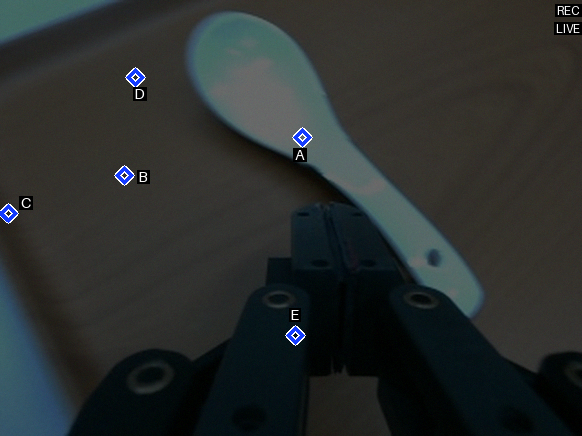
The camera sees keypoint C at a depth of 5.8 inches.
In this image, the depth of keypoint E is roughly 2.5 inches.
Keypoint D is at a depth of 7.1 inches.
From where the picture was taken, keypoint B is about 6.3 inches away.
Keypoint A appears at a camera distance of 6.7 inches.
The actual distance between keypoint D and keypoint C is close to 3.2 inches.
